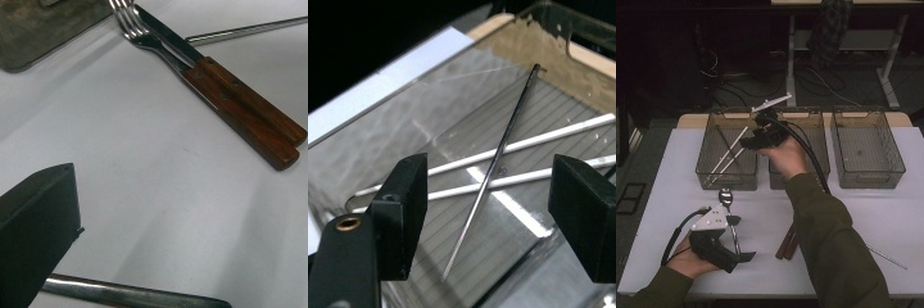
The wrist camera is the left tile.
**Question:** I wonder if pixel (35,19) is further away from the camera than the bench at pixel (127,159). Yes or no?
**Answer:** yes

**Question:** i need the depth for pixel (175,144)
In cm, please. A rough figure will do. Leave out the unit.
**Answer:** 17

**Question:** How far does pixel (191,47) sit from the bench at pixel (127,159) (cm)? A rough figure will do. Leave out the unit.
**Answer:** 12

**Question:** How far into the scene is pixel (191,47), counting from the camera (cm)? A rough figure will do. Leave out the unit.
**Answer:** 22

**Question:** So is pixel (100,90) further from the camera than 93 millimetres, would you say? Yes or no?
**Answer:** yes

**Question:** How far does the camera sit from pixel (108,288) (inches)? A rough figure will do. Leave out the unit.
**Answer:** 5

